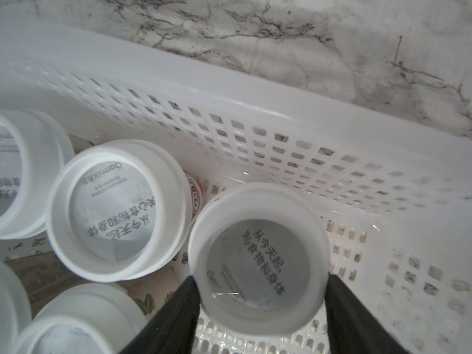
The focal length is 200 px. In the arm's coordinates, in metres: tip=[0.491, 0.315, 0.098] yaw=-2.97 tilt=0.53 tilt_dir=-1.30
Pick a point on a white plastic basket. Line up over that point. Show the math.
White plastic basket: pixel (425, 201)
Going straight down, the gripper lands at: (258, 288)
Error right in the image ≈ 0.089 m
Error up in the image ≈ 0.040 m
Image right, in the arm's axes = (cos(yaw), sin(yaw)) = (cos(-2.97), sin(-2.97)) = (-0.985, -0.171)
Image up, in the arm's axes = (-sin(yaw), cos(yaw)) = (0.171, -0.985)
Move = error right × image right + error up × image up = 0.089 × (-0.985, -0.171) + 0.040 × (0.171, -0.985) = (-0.081, -0.055) m
Target = tip + move = (0.491, 0.315) + (-0.081, -0.055) = (0.410, 0.260) m
Distance to move = √((-0.081)² + (-0.055)²) = 0.098 m
Lined up already (within 0.02 m)? 0.098 ≥ 0.02, so no
